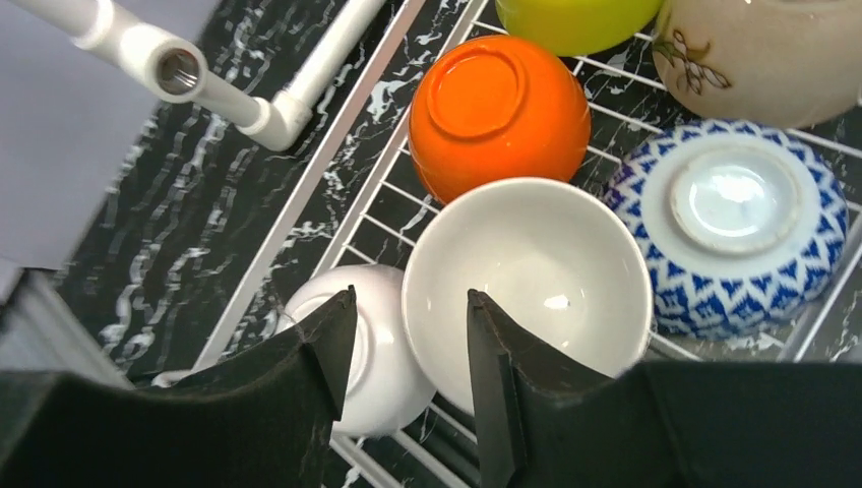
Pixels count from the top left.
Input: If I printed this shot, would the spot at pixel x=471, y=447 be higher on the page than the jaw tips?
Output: No.
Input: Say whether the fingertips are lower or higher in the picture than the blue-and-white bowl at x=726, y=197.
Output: The fingertips are lower in the picture.
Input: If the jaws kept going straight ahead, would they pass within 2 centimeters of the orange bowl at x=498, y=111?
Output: No.
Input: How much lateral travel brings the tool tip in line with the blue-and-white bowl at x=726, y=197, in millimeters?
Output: 133 millimeters to the right to line up with the blue-and-white bowl at x=726, y=197.
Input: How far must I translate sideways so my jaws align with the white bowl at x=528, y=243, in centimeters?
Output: Maybe 6.1 centimeters to the right.
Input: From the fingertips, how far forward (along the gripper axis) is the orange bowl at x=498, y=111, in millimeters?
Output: Around 120 millimeters forward.
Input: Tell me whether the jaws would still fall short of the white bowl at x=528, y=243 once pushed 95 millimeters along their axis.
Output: No.
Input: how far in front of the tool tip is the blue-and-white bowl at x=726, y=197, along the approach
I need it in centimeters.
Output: Around 5.1 centimeters forward.
